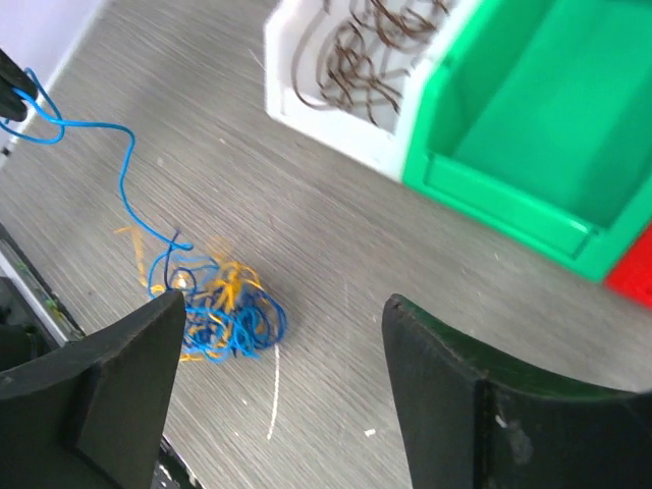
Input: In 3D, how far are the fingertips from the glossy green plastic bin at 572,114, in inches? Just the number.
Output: 9.4
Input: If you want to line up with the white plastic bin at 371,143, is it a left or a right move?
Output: right
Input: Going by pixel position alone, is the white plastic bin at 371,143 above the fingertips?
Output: yes
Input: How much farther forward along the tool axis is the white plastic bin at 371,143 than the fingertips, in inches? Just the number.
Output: 6.0
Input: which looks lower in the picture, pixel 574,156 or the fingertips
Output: the fingertips
